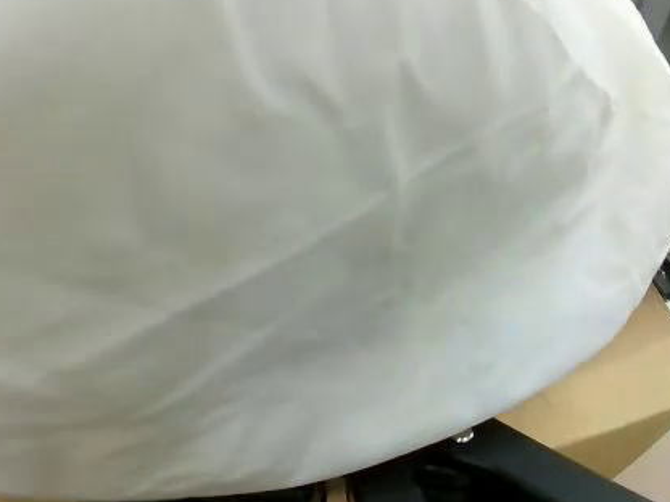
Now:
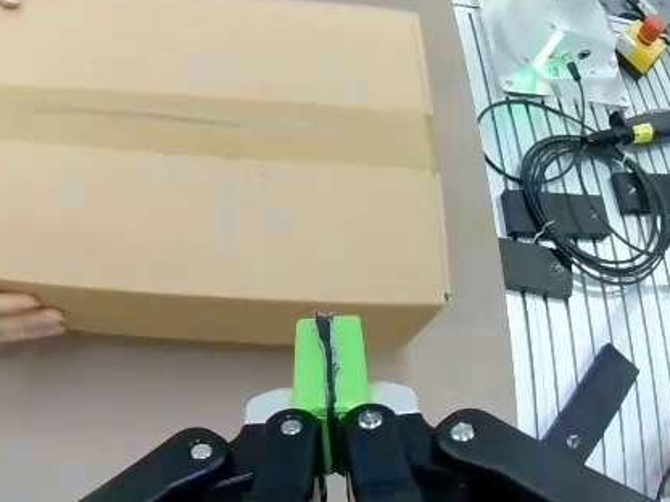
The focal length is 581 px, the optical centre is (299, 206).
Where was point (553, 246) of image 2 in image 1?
hidden
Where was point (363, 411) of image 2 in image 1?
on the gripper
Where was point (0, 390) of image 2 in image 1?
out of view
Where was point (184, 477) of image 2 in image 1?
on the gripper
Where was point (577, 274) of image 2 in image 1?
hidden
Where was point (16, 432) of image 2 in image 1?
out of view
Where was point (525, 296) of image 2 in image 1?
hidden
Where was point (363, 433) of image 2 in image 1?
on the gripper
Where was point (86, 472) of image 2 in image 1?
out of view
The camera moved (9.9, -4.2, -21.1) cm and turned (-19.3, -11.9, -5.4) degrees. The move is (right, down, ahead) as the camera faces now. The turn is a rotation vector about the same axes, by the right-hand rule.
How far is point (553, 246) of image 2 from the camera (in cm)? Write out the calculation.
Match in image 1: hidden, so can't triangulate
Depth: about 67.6 cm
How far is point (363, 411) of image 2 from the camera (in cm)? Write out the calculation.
Match in image 1: it moves with the camera, so can't triangulate
Depth: about 10.7 cm
